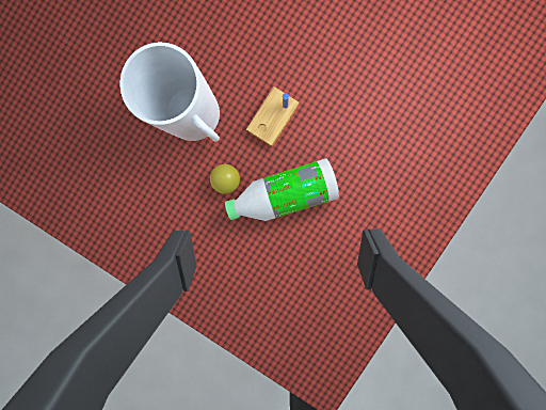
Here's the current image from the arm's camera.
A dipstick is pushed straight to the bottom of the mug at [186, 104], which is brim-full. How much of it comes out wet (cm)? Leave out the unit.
12.4

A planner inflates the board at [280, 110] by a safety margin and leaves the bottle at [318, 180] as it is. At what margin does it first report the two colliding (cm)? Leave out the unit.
4.7

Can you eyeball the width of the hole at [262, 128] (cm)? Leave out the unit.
1.4

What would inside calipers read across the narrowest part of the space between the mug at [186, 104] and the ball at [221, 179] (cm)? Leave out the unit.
3.6

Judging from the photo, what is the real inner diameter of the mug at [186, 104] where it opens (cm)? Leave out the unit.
9.0

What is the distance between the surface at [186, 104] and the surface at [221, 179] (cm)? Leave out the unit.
14.8

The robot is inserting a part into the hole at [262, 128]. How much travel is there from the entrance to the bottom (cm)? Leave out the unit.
0.5

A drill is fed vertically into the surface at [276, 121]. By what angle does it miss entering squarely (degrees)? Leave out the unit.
0

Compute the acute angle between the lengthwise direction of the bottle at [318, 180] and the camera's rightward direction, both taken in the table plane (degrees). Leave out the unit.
17

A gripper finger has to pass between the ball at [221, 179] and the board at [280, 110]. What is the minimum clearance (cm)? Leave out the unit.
6.1

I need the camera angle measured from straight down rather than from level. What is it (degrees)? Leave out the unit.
3

